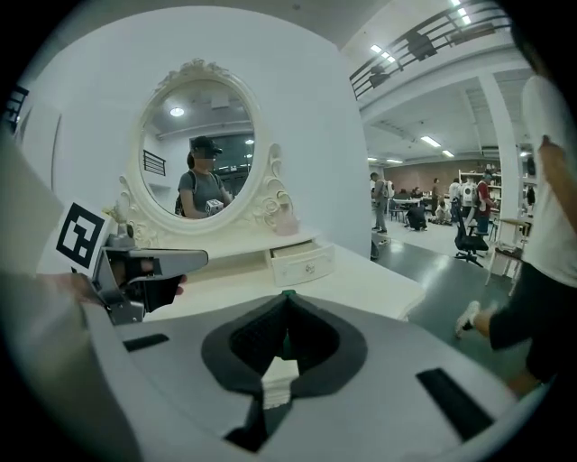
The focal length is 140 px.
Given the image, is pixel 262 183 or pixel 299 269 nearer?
pixel 299 269

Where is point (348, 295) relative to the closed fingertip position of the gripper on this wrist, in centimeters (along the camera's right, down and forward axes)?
(13.5, 8.6, 15.1)

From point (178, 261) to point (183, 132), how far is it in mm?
551

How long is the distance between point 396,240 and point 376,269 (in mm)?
3006

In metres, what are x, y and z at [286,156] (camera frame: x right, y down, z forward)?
(-0.007, -0.285, 0.490)

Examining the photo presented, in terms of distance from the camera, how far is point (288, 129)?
0.473m

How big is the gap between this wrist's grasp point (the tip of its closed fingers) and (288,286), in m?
0.231

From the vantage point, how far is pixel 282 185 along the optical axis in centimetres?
47.8

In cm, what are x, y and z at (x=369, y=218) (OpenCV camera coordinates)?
(45.5, -6.2, 69.5)

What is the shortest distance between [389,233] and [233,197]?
365.8cm

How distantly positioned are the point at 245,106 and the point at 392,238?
133.31 inches

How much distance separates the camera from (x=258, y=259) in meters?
0.488

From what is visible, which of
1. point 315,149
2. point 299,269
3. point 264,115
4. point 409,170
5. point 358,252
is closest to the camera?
point 299,269

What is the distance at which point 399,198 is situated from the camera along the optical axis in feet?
11.576

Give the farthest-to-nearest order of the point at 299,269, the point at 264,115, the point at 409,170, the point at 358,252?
the point at 409,170 > the point at 358,252 > the point at 264,115 > the point at 299,269

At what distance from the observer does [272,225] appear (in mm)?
491

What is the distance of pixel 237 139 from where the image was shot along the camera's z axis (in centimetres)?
44.5

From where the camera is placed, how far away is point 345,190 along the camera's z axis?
611 millimetres

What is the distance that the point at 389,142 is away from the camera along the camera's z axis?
109.93 inches

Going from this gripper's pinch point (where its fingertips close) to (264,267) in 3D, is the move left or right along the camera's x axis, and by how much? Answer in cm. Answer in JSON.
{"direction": "left", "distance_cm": 7.0}

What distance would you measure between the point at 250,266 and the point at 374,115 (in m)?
3.504

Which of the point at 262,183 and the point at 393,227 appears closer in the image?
the point at 262,183

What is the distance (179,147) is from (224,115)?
213 millimetres

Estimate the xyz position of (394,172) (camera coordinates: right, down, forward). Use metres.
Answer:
(3.439, -1.845, 3.545)

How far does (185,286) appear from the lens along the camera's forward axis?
1.156 feet

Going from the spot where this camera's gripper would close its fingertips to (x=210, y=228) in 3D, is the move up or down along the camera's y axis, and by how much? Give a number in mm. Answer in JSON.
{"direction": "up", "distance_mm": 57}

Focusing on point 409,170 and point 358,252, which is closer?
point 358,252
